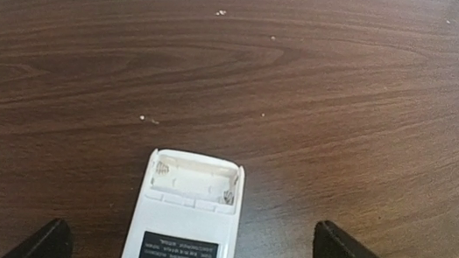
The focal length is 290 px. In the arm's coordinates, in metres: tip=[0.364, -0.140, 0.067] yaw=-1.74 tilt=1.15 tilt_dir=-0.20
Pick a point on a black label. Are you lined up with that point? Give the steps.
Black label: at (166, 252)
Where the gripper would land if it went straight down: (184, 257)
Gap right in the image ≈ -0.008 m
Gap up in the image ≈ 0.002 m
Image right, in the arm's axes = (cos(yaw), sin(yaw)) = (cos(-1.74), sin(-1.74)) = (-0.168, -0.986)
Image up, in the arm's axes = (-sin(yaw), cos(yaw)) = (0.986, -0.168)
Move = gap right * image right + gap up * image up = -0.008 * (-0.168, -0.986) + 0.002 * (0.986, -0.168) = (0.003, 0.008) m
New position = tip + move = (0.364, -0.140) + (0.003, 0.008) = (0.367, -0.132) m
Distance to move = sqrt(0.003^2 + 0.008^2) = 0.009 m
Lined up (within 0.02 m)? 0.009 < 0.02, so yes
